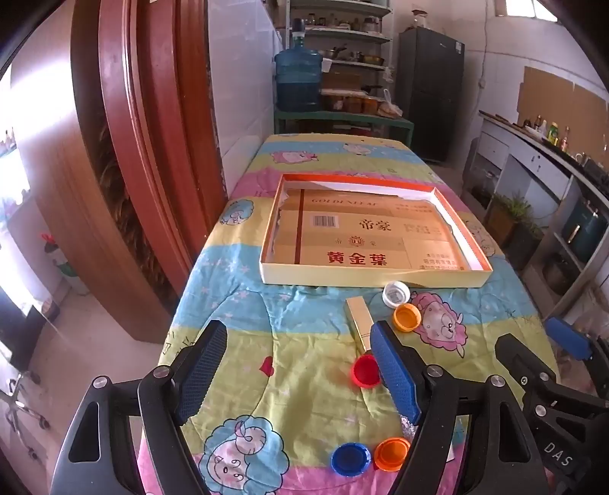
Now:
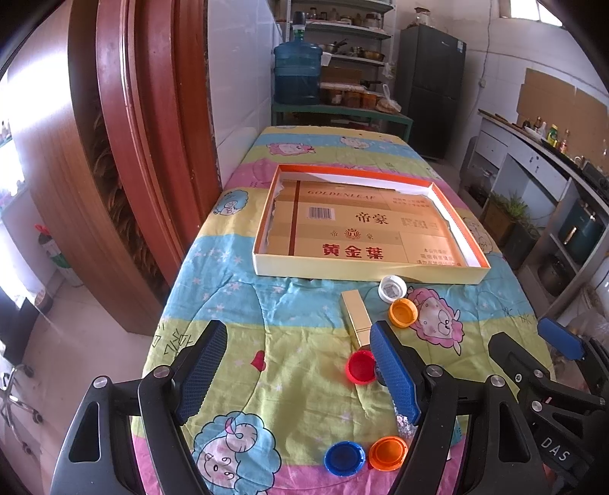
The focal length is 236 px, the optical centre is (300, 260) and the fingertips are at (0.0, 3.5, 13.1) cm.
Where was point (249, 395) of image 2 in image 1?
[258, 399]
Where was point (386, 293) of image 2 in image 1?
[390, 299]
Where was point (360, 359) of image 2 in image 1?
[365, 363]
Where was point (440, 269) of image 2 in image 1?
[443, 273]
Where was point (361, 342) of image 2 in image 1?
[366, 346]
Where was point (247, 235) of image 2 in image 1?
[253, 245]
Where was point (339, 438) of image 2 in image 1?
[345, 439]
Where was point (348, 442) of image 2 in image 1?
[353, 443]
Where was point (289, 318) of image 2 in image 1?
[295, 325]
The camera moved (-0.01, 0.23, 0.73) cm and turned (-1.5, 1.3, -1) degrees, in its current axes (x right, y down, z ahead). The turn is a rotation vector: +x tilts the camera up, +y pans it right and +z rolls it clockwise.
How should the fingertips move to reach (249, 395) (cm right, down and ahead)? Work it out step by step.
In image 1: (258, 399)
Lens distortion: too large to triangulate
Estimated depth: about 16.9 cm
Right of the camera: about -4.2 cm
Down from the camera: about 11.1 cm
Offset = (right, down, depth) - fingertips = (-4.2, 11.1, 16.9) - (0.0, 3.5, 13.1) = (-4.2, 7.6, 3.8) cm
Is that point where the fingertips would close? no
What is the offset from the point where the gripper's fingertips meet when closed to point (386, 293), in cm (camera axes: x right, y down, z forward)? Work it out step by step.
In image 1: (390, 299)
Lens distortion: small
Corrected for the turn = (390, 299) rotated by (1.5, -1.3, 1) degrees = (383, 294)
Shift in x = 383 - 386 = -3 px, too small to triangulate
Estimated depth: about 24.2 cm
Right of the camera: about 9.4 cm
Down from the camera: about 3.6 cm
Offset = (right, down, depth) - fingertips = (9.4, 3.6, 24.2) - (0.0, 3.5, 13.1) = (9.4, 0.1, 11.1) cm
Is that point where the fingertips would close? no
